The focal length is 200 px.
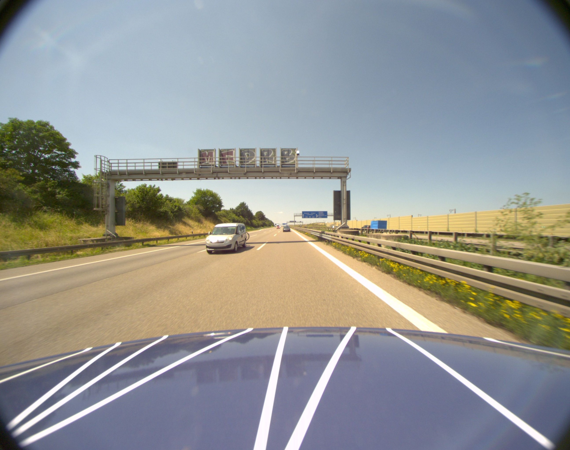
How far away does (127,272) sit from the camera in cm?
791

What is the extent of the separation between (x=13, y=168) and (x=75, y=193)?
168 inches

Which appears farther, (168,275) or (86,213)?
(86,213)

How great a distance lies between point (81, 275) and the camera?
759 cm

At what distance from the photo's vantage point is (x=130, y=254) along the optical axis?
1351 cm

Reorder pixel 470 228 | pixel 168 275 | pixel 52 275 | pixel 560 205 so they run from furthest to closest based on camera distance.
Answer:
pixel 470 228 > pixel 560 205 > pixel 52 275 > pixel 168 275

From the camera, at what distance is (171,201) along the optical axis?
41218 millimetres

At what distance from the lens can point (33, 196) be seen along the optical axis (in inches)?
674

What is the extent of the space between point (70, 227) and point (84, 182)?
1026 cm

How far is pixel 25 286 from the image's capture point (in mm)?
6384

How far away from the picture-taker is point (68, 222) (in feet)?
59.1

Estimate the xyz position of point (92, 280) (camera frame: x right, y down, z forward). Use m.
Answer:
(-6.66, 1.82, 6.90)

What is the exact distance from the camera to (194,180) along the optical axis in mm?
18309

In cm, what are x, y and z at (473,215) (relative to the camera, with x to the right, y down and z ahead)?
(2796, -180, 2988)

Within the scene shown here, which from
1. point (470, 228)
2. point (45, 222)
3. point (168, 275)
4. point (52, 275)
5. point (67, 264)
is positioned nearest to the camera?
point (168, 275)

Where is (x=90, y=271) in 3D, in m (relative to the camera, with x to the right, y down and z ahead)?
(-8.26, 1.85, 8.45)

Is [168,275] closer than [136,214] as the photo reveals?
Yes

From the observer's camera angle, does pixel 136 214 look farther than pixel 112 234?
Yes

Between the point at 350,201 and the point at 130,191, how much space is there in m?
31.7

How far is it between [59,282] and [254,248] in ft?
31.9

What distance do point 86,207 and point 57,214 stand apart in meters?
2.85

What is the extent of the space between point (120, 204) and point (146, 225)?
374 inches

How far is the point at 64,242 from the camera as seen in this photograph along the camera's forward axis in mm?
14563
